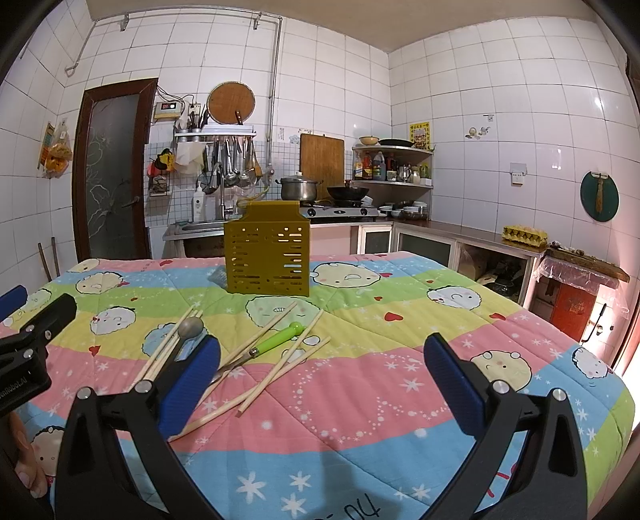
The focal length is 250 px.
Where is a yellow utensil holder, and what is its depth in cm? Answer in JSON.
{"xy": [267, 243], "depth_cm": 41.3}
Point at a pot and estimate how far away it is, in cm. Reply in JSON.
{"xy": [301, 188], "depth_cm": 154.2}
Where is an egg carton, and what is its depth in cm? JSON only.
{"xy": [527, 235], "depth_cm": 112.0}
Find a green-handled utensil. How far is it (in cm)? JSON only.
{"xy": [296, 327], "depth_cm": 31.2}
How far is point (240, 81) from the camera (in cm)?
145.3
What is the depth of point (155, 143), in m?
1.290
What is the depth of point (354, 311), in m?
0.367
